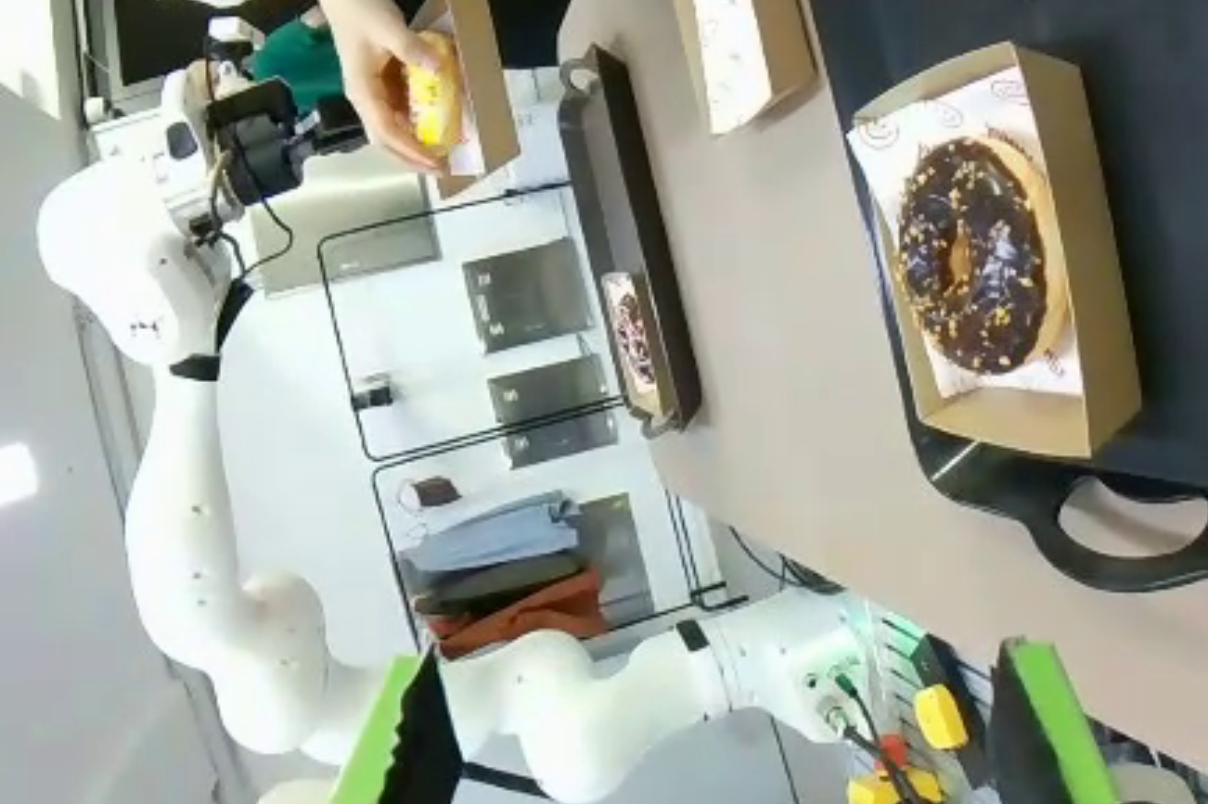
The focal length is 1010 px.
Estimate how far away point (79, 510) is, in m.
3.300
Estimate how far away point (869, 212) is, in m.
0.466
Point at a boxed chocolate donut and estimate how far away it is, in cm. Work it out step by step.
Position in the image: (978, 151)
Edges: (952, 59), (1049, 453)
Size in pixels = √((1049 - 952)² + (453 - 59)²) = 406 px
Real size ≈ 14.7 cm
Distance from the camera = focal length · real size / size in pixels = 1010 · 14.7 / 406 = 36.6 cm
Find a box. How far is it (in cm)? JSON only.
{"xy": [741, 26], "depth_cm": 58.0}
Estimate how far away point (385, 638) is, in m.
4.348
